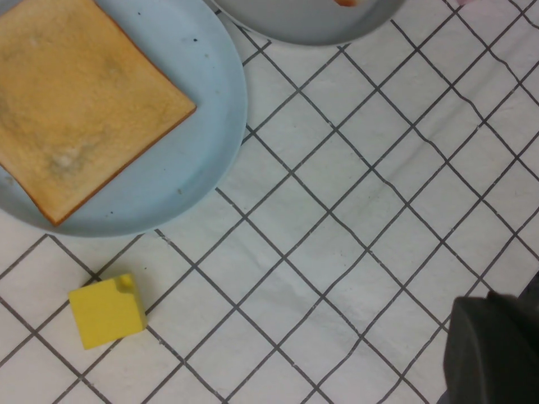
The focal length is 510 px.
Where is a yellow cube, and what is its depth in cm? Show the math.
Position in the image: (106, 310)
Edge pixels: (99, 281), (117, 339)
Size in the image = sqrt((117 - 99)^2 + (339 - 281)^2) = 61 px
Physical size: about 3.5 cm
Depth = focal length * physical size / size in the image = 510 * 3.5 / 61 = 29.3 cm
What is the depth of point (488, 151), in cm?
40.3
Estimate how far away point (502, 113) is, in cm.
41.0
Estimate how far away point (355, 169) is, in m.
0.378
